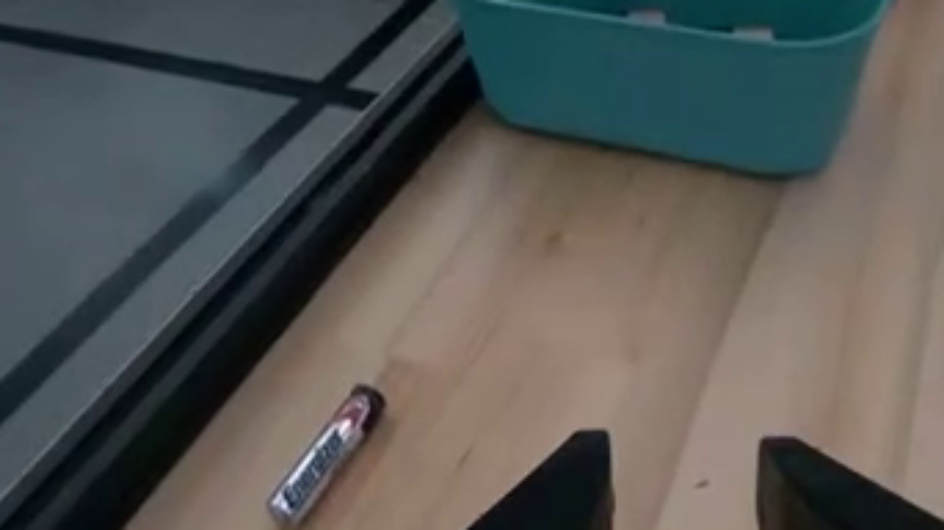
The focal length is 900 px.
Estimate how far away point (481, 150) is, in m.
0.339
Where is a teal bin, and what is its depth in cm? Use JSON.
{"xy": [663, 48], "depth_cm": 28.4}
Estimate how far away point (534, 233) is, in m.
0.305
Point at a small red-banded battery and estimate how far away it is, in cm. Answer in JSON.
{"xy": [351, 426], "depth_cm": 24.2}
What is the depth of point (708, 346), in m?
0.266
